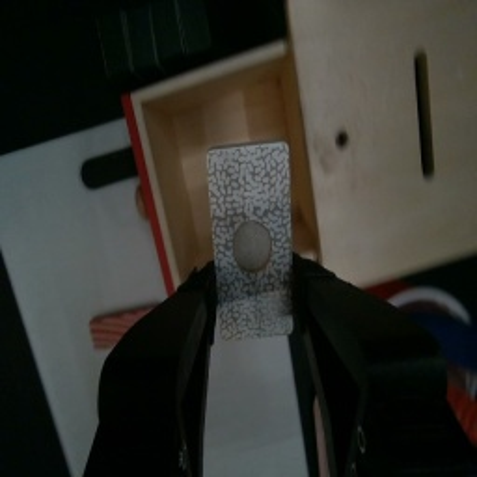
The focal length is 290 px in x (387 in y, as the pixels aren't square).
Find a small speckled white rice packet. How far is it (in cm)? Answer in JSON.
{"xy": [248, 243], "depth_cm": 13.2}
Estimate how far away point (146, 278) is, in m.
0.303
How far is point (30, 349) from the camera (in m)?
0.306
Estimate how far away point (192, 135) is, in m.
0.280
